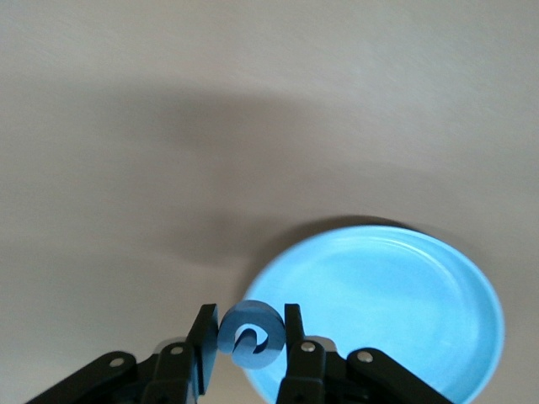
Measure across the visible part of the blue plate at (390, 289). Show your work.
Actual size ≈ 17.5 cm
Edges: (282, 254), (502, 344)
Size in pixels = √((502 - 282)² + (344 - 254)²) = 238 px
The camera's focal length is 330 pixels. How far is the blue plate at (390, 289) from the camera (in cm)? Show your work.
Distance = focal length × actual size / size in pixels = 330 × 17.5 / 238 = 24.3 cm
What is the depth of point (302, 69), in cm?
21.7
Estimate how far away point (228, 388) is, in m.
0.301
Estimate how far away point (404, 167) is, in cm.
23.2
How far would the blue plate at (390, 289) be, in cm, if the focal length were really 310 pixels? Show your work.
Distance = focal length × actual size / size in pixels = 310 × 17.5 / 238 = 22.8 cm
